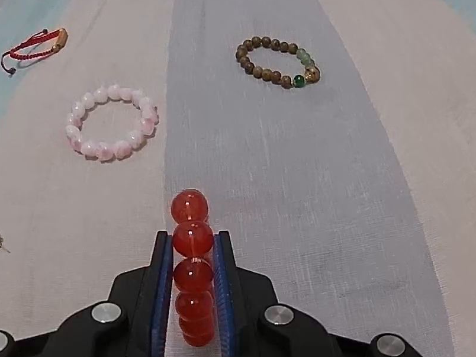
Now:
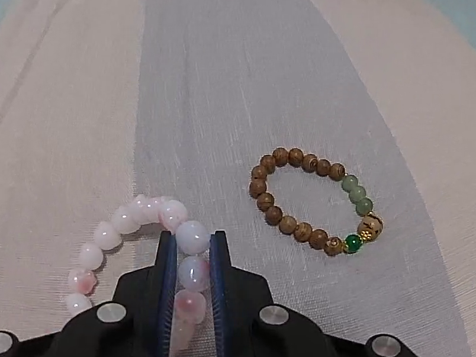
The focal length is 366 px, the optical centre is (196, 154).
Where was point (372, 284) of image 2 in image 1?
[311, 101]
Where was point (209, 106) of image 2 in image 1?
[216, 23]
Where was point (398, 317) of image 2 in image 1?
[331, 119]
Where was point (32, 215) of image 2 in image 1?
[105, 82]
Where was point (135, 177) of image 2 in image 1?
[168, 58]
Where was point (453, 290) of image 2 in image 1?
[376, 110]
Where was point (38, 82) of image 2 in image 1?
[106, 22]
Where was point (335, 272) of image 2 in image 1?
[287, 94]
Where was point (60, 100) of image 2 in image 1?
[122, 29]
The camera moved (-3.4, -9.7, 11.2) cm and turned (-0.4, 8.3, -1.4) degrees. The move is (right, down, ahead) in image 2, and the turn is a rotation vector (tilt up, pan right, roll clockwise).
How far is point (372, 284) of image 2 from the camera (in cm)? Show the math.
Same point in image 1: (311, 101)
Lens distortion: too large to triangulate
Estimated depth ≈ 14.4 cm
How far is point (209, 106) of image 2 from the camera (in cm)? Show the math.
Same point in image 1: (216, 23)
Lens distortion: too large to triangulate
Estimated depth ≈ 21.4 cm
